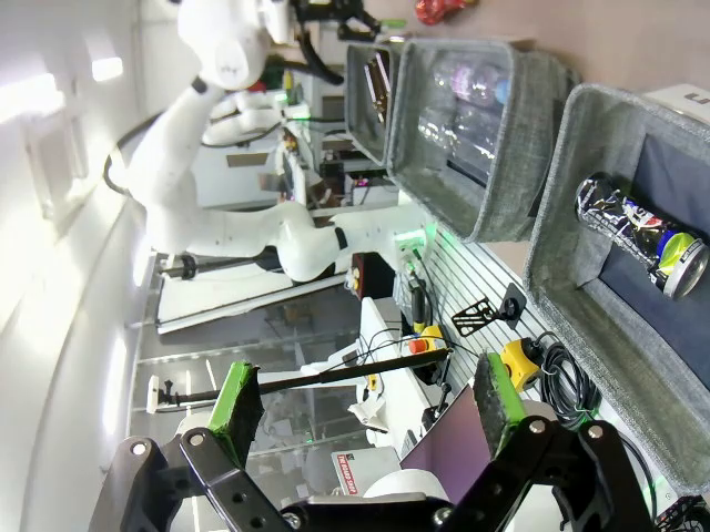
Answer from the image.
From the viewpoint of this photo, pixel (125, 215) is 144.9 inches away.
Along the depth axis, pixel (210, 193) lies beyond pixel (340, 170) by 76.1 inches.
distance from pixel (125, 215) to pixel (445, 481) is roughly 156.7 inches
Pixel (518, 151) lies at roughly 14.3 inches from the camera.
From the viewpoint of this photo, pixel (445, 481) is 33.5 inches away.
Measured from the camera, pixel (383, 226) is 41.2 inches away.
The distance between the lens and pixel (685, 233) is 9.3 inches.
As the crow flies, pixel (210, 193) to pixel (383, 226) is 160.7 inches.
